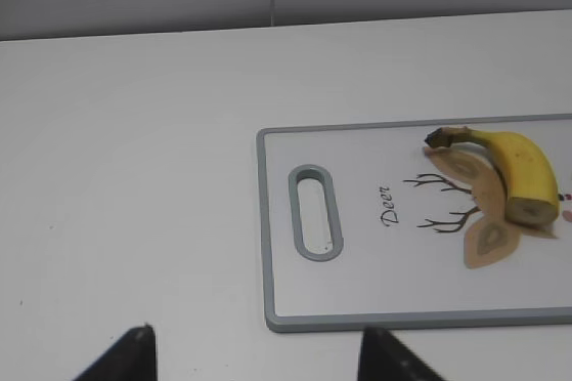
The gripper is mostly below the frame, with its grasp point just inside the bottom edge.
Query: Gripper needs to go left or right to reach the white cutting board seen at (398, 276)?
Result: Right for the white cutting board.
Query: Sideways adjustment for the printed tan deer drawing? [centimetres] A rough figure will do.
Result: Probably 19 centimeters to the right.
Query: how far ahead of the gripper tips is the printed tan deer drawing along its axis
[centimetres] A rough figure will do.
Result: 28 centimeters.
Query: I need the approach-axis distance from the fingertips to the banana. [centimetres] A rough figure will do.
Result: That'd be 32 centimeters.
Query: how far ahead along the gripper direction is the white cutting board
[centimetres] A rough figure will do.
Result: 25 centimeters ahead.
Query: How far left/right must the TCP travel to sit in line with the banana? [centimetres] A rough figure will do.
Result: About 23 centimeters to the right, I think.
